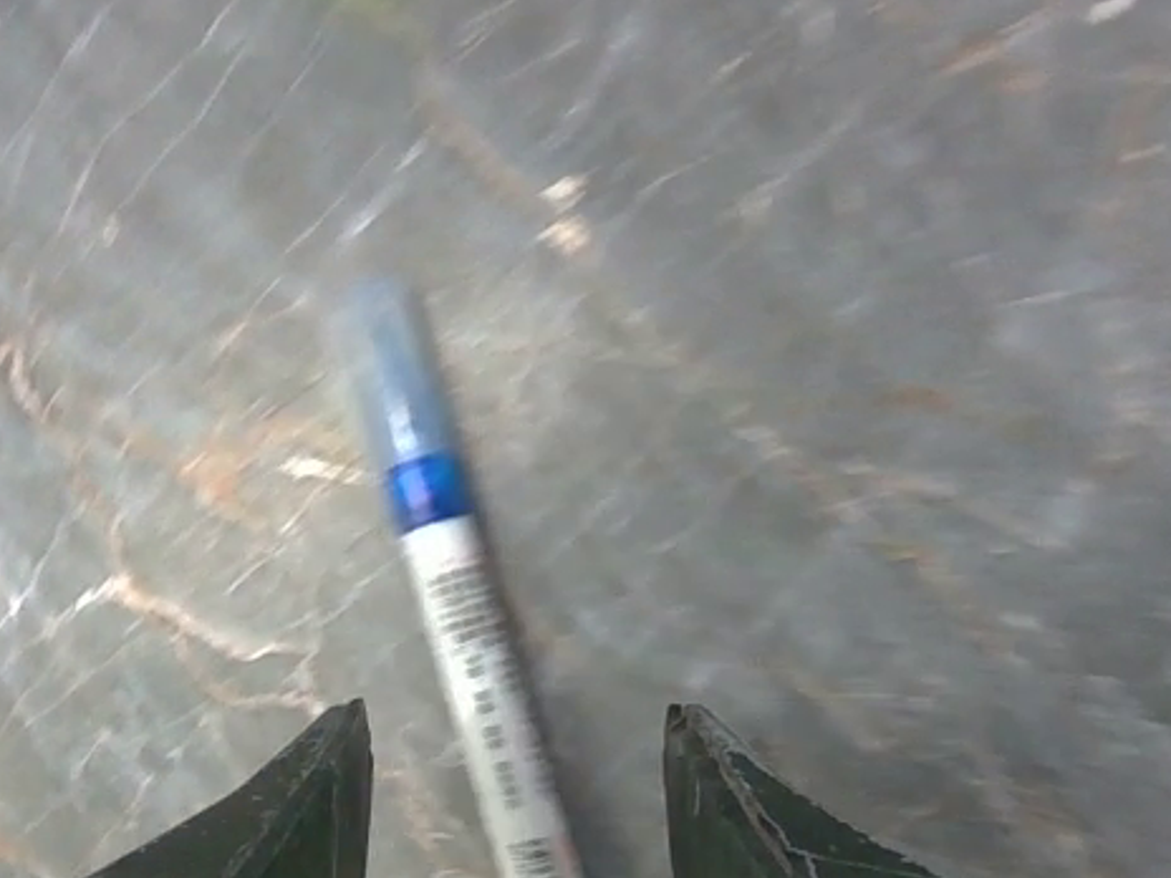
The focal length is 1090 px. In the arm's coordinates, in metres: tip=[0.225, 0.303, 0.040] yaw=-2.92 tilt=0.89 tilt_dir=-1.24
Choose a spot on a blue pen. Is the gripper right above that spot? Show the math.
Blue pen: pixel (382, 336)
Going straight down, the gripper lands at: (549, 703)
Gap right in the image ≈ -0.029 m
Gap up in the image ≈ 0.063 m
Image right, in the arm's axes = (cos(yaw), sin(yaw)) = (cos(-2.92), sin(-2.92)) = (-0.976, -0.220)
Image up, in the arm's axes = (-sin(yaw), cos(yaw)) = (0.220, -0.976)
Move = gap right * image right + gap up * image up = -0.029 * (-0.976, -0.220) + 0.063 * (0.220, -0.976) = (0.042, -0.055) m
New position = tip + move = (0.225, 0.303) + (0.042, -0.055) = (0.267, 0.248) m
Length of the move = sqrt(0.042^2 + (-0.055)^2) = 0.069 m
Lined up (within 0.02 m)? 0.069 >= 0.02, so no
